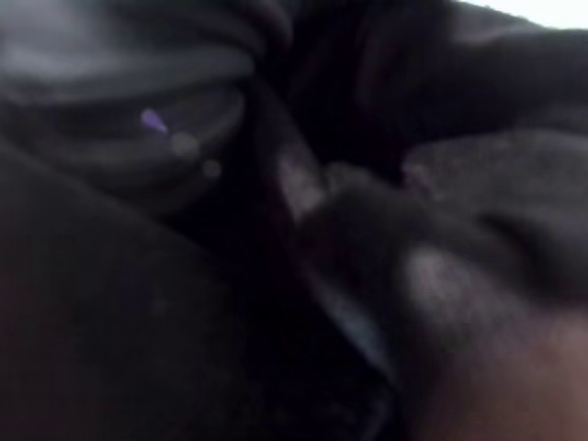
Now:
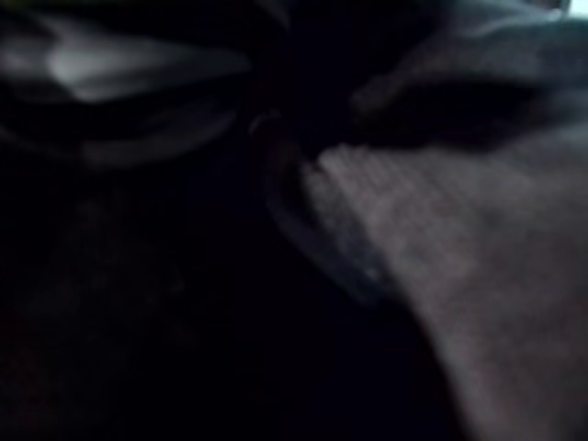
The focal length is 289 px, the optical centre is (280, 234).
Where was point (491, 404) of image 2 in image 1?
out of view
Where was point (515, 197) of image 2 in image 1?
out of view
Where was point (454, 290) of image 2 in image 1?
out of view
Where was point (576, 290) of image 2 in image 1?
out of view
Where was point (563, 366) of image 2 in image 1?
out of view
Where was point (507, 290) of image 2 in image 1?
out of view
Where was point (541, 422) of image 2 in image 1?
out of view
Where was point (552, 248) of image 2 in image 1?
out of view
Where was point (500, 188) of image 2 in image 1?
out of view
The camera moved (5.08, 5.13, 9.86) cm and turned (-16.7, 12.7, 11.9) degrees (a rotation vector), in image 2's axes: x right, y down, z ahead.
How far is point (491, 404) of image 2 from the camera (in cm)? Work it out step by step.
Same point in image 1: out of view, so can't triangulate
Depth by eye ≈ 4.0 cm
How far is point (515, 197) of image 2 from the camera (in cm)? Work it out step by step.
Same point in image 1: out of view, so can't triangulate
Depth by eye ≈ 5.0 cm
